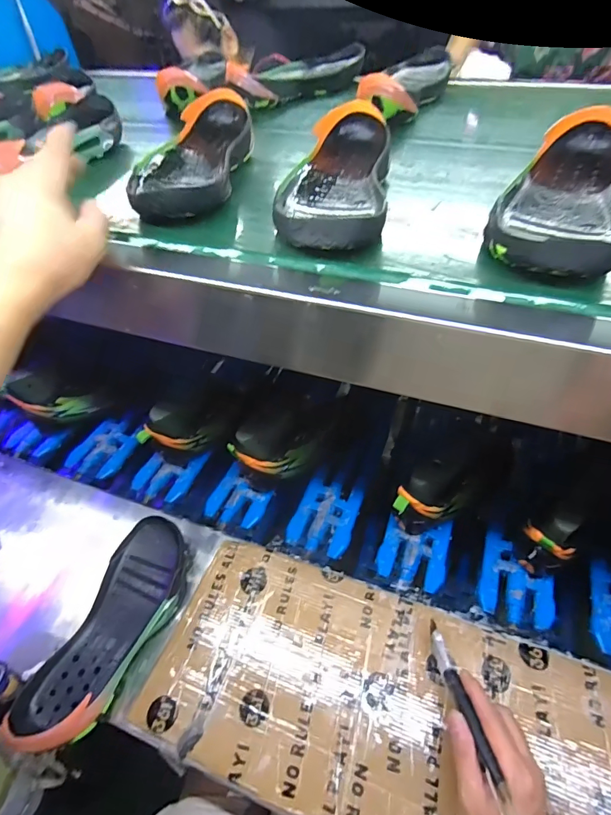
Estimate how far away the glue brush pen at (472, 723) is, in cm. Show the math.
Opposite edges: (430, 628), (509, 808)
True size parallel to the image plane: about 19.6 cm
Apparent size = sqrt((509 - 430)^2 + (808 - 628)^2) = 197 px
Focal length: about 430 px
Depth = focal length * true size / apparent size = 430 * 19.6 / 197 = 42.8 cm
